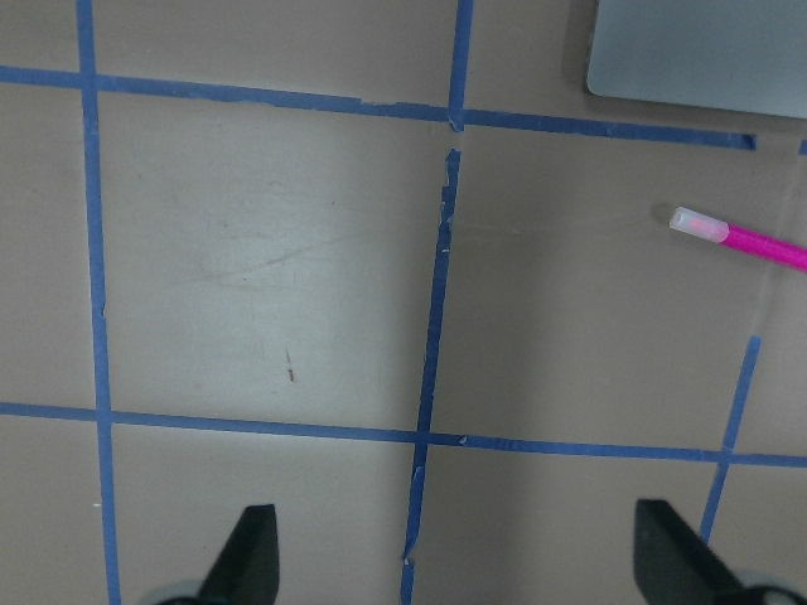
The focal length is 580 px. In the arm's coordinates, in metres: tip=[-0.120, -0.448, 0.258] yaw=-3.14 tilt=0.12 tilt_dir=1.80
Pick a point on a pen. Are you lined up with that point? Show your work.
Pen: at (737, 235)
Going straight down, the gripper lands at: (415, 297)
Error right in the image ≈ 0.225 m
Error up in the image ≈ 0.042 m
Image right, in the arm's axes = (cos(yaw), sin(yaw)) = (cos(-3.14), sin(-3.14)) = (-1.000, -0.002)
Image up, in the arm's axes = (-sin(yaw), cos(yaw)) = (0.002, -1.000)
Move = error right · image right + error up · image up = 0.225 · (-1.000, -0.002) + 0.042 · (0.002, -1.000) = (-0.225, -0.042) m
Goal = tip + move = (-0.120, -0.448) + (-0.225, -0.042) = (-0.345, -0.490) m
Length of the move = √((-0.225)² + (-0.042)²) = 0.229 m
Lined up (within 0.02 m)? 0.229 ≥ 0.02, so no
